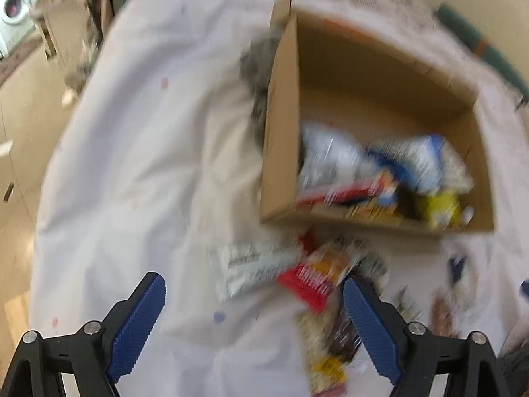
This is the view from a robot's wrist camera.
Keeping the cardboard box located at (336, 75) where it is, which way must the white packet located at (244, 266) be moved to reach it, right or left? Right
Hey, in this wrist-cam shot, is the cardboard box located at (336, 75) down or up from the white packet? Up
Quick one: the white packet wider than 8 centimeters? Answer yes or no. No
